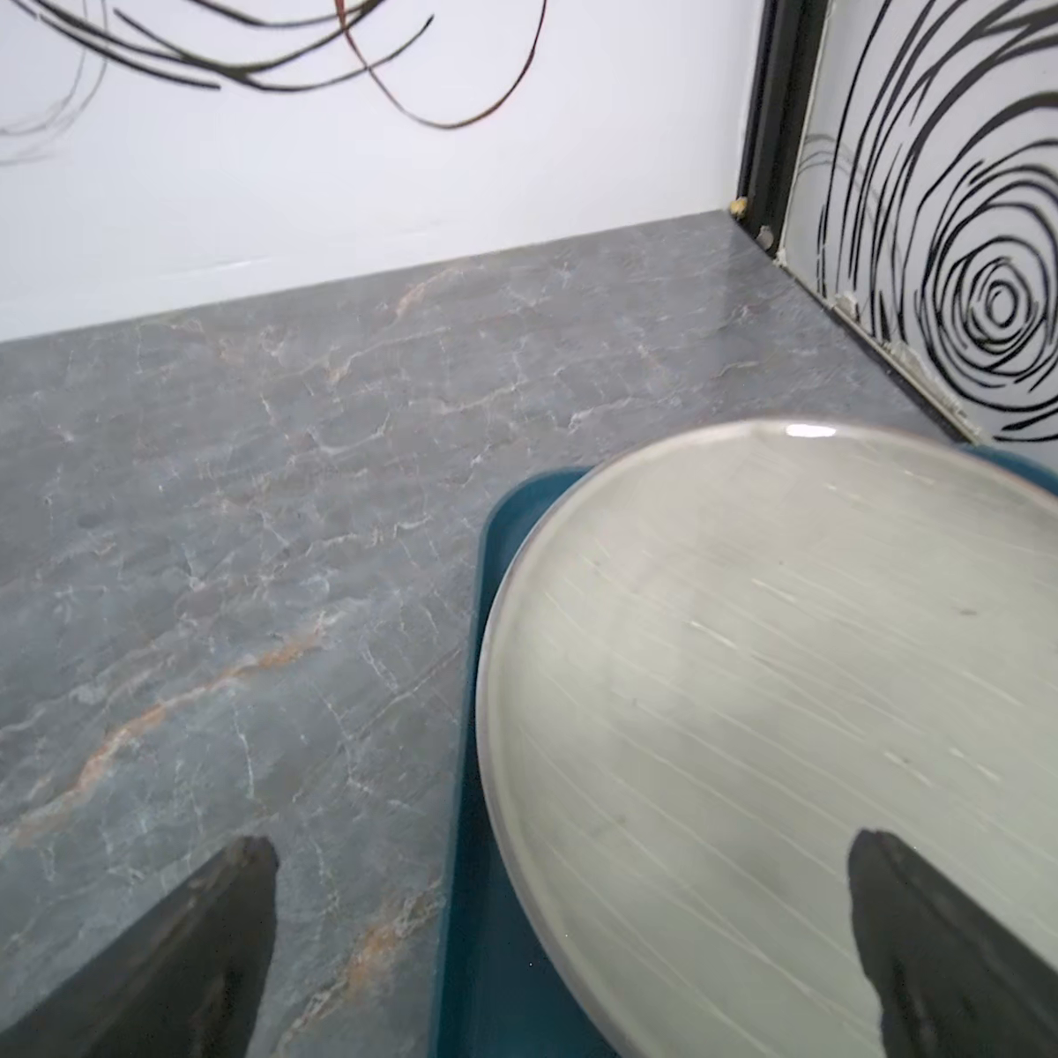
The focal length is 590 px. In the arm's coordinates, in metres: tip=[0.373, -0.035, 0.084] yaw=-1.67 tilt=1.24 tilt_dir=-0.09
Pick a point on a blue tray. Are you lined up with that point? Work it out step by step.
Blue tray: at (502, 1008)
Spot straight below the gripper: (577, 943)
Error right in the picture ≈ -0.018 m
Error up in the picture ≈ -0.008 m
Picture right, in the arm's axes = (cos(yaw), sin(yaw)) = (cos(-1.67), sin(-1.67)) = (-0.099, -0.995)
Picture up, in the arm's axes = (-sin(yaw), cos(yaw)) = (0.995, -0.099)
Move = error right · picture right + error up · picture up = -0.018 · (-0.099, -0.995) + (-0.008) · (0.995, -0.099) = (-0.006, 0.019) m
Target = tip + move = (0.373, -0.035) + (-0.006, 0.019) = (0.367, -0.016) m
Distance to move = √((-0.006)² + 0.019²) = 0.01992 m
Lined up (within 0.02 m)? 0.01992 < 0.02, so yes
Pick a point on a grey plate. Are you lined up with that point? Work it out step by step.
Grey plate: at (814, 633)
Spot straight below the gripper: (577, 943)
Error right in the picture ≈ 0.076 m
Error up in the picture ≈ 0.082 m
Picture right, in the arm's axes = (cos(yaw), sin(yaw)) = (cos(-1.67), sin(-1.67)) = (-0.099, -0.995)
Picture up, in the arm's axes = (-sin(yaw), cos(yaw)) = (0.995, -0.099)
Move = error right · picture right + error up · picture up = 0.076 · (-0.099, -0.995) + 0.082 · (0.995, -0.099) = (0.074, -0.084) m
Target = tip + move = (0.373, -0.035) + (0.074, -0.084) = (0.447, -0.119) m
Distance to move = √(0.074² + (-0.084)²) = 0.112 m
Lined up (within 0.02 m)? 0.112 ≥ 0.02, so no
